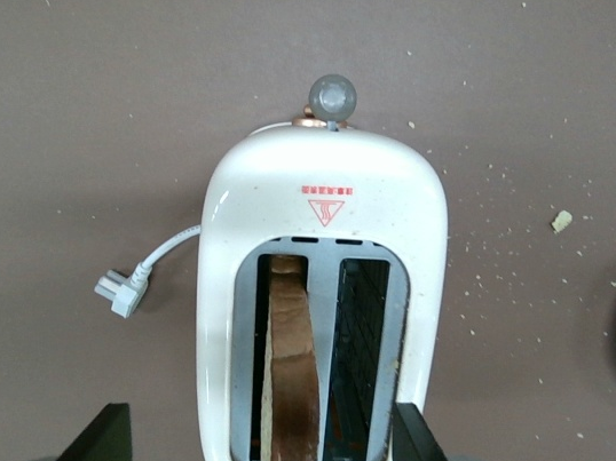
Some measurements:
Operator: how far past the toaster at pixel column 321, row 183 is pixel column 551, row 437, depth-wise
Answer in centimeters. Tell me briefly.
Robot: About 23.3 centimeters further away.
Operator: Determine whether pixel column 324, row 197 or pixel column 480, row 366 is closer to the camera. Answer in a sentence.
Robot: It looks like pixel column 324, row 197 is nearer.
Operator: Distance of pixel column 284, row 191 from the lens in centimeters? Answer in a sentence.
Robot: The camera is 20.9 centimeters from pixel column 284, row 191.
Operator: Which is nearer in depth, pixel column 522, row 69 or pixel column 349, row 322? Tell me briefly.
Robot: Looks like pixel column 349, row 322.
